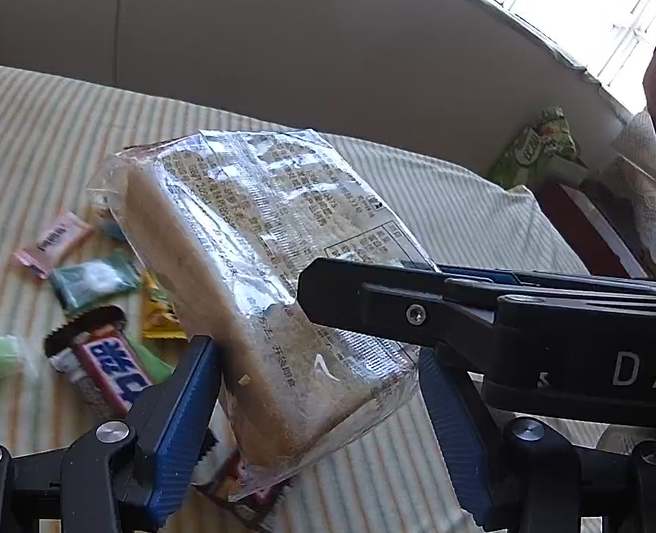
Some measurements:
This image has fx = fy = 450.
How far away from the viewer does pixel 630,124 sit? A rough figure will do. The depth is 0.99 m.
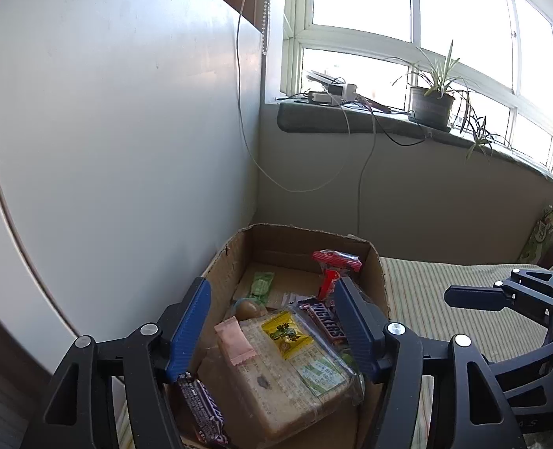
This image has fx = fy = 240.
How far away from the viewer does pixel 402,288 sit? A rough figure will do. The depth is 0.29 m.
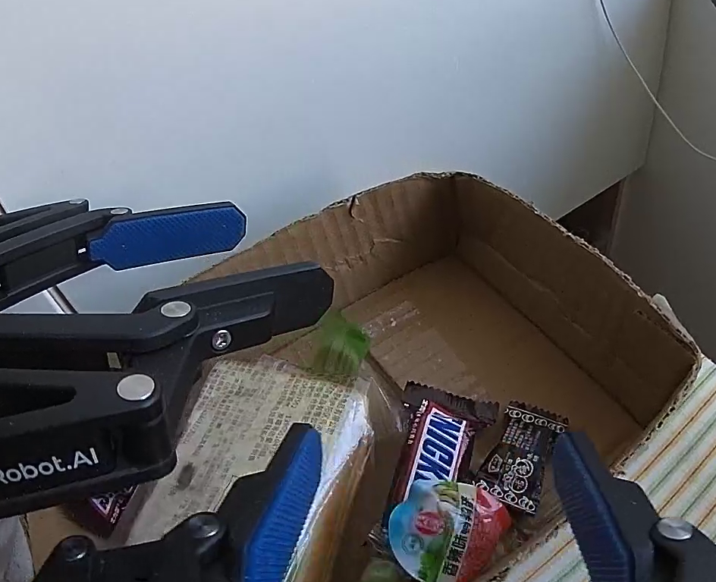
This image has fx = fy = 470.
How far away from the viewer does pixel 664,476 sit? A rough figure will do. The depth is 0.16 m.
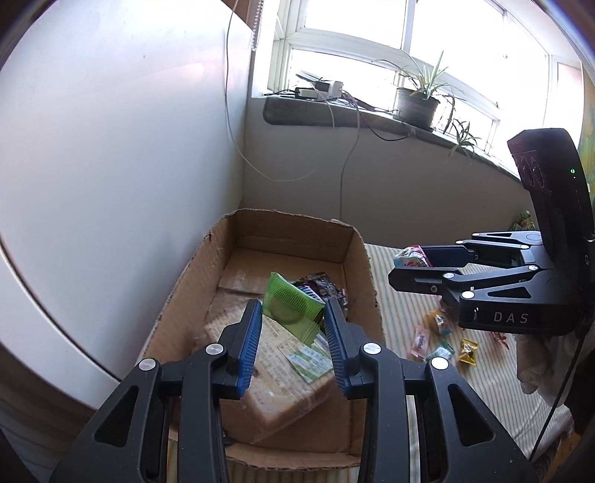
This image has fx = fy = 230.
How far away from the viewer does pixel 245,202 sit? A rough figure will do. The depth is 0.70 m.
